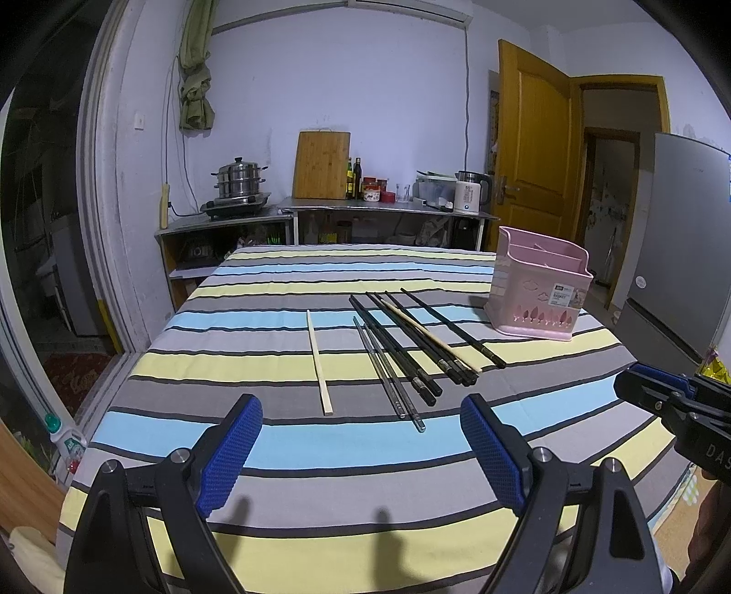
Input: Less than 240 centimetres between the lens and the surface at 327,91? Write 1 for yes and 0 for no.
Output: 1
